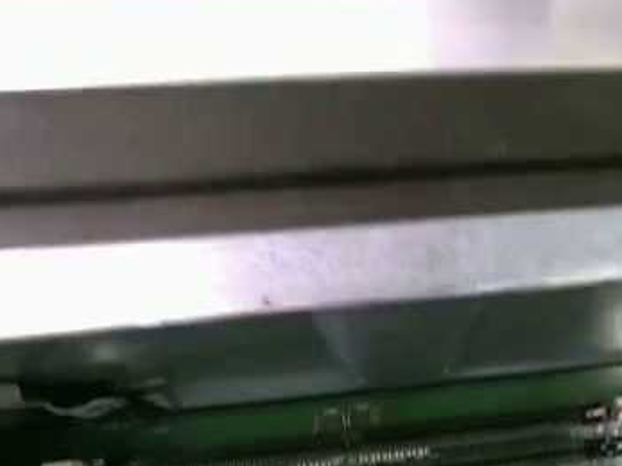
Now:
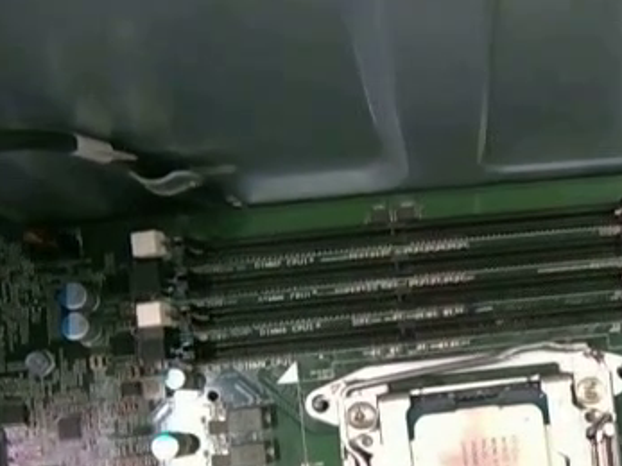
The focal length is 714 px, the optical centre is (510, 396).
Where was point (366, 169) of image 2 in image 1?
[316, 374]
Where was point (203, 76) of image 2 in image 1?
[133, 348]
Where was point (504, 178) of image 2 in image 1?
[468, 379]
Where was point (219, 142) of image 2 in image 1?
[149, 378]
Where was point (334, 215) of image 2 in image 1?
[279, 421]
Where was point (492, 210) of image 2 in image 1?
[454, 412]
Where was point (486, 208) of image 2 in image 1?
[449, 410]
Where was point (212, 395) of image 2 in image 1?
out of view
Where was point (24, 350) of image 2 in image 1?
out of view
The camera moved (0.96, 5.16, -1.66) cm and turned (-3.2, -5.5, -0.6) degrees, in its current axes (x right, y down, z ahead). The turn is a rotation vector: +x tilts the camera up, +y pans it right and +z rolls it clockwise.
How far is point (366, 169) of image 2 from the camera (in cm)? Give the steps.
Same point in image 1: (316, 374)
Lens distortion: small
With the camera's turn undone = (316, 374) rotated by (3.2, 5.5, 0.6) degrees = (388, 333)
Shift in y = 333 - 169 = 164 px
Pixels from centre = 333 - 396 = -63 px
Depth = (focal length * move down - pixels from centre * move ahead) / shift = (714 * 5.16 - (-63) * (-1.66)) / 164 = (3684.24 - 104.58) / 164 = 3579.66 / 164 = 21.8 cm
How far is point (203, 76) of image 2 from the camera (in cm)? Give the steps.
Same point in image 1: (133, 348)
Lens distortion: small
With the camera's turn undone = (133, 348) rotated by (3.2, 5.5, 0.6) degrees = (216, 307)
Shift in y = 307 - 76 = 231 px
Pixels from centre = 307 - 396 = -89 px
Depth = (focal length * move down - pixels from centre * move ahead) / shift = (714 * 5.16 - (-89) * (-1.66)) / 231 = (3684.24 - 147.74) / 231 = 3536.5 / 231 = 15.3 cm
